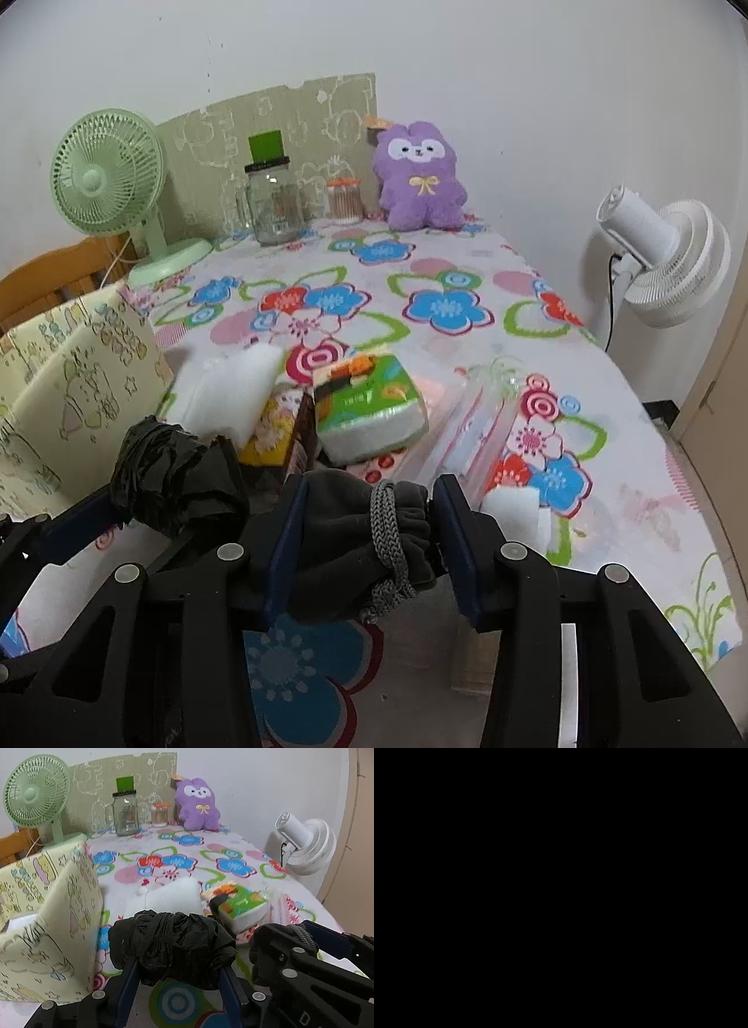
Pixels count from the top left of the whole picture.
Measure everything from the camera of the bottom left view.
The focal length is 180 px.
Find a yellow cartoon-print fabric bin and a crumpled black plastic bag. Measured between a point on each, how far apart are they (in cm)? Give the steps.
Yellow cartoon-print fabric bin: pixel (29, 924), depth ≈ 7.8 cm
Crumpled black plastic bag: pixel (172, 944), depth ≈ 10.9 cm
Offset across the image ≈ 8.3 cm
Depth offset = 10.9 - 7.8 = 3.1 cm
Total distance = √(offset across the image² + depth offset²) = √(8.3² + 3.1²) = 8.9 cm
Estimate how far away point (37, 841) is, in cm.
50.1
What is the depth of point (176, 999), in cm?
14.7
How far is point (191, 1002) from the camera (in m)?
0.144
